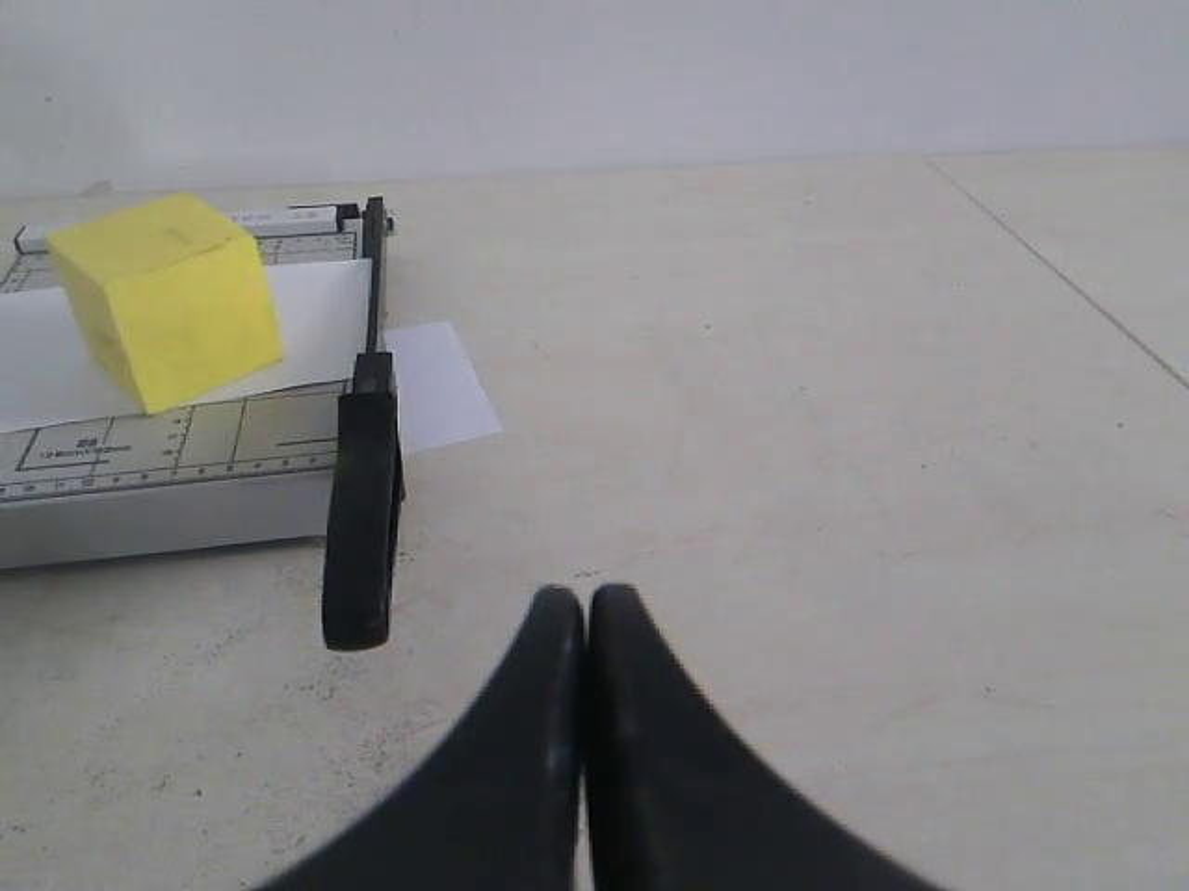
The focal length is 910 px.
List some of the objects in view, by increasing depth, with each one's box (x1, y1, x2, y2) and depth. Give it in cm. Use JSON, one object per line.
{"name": "paper cutter", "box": [0, 204, 362, 568], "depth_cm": 35.2}
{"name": "yellow cube", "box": [48, 195, 282, 414], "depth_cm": 35.9}
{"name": "white paper sheet", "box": [0, 260, 370, 433], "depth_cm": 39.9}
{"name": "white paper sheet", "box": [385, 323, 502, 455], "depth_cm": 45.0}

